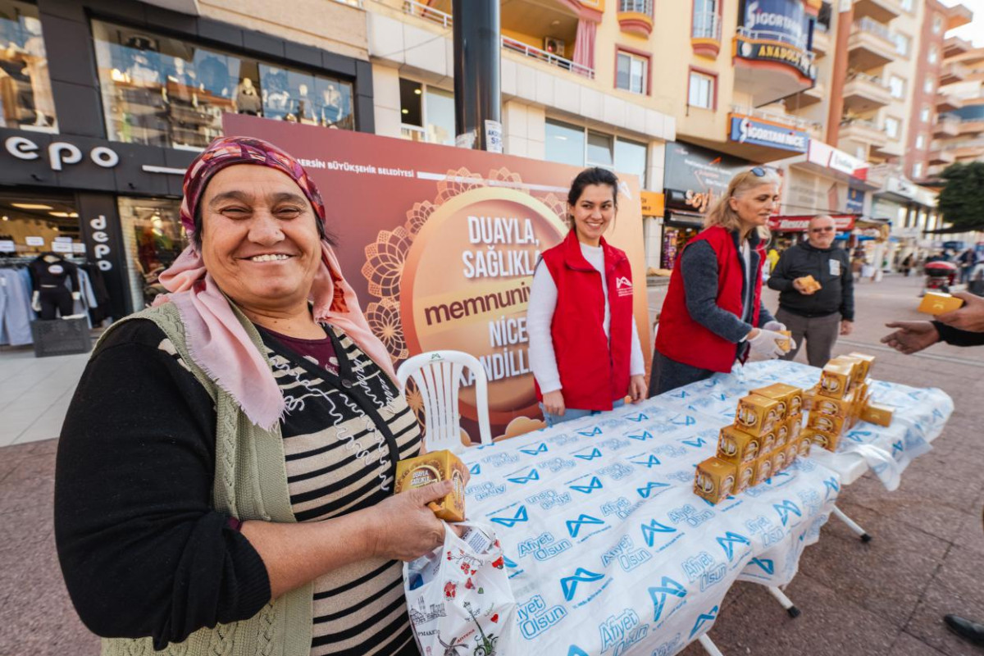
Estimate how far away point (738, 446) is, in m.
1.290
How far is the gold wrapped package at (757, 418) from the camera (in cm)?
133.0
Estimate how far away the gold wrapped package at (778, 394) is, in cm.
144.4
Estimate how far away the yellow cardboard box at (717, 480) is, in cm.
125.5
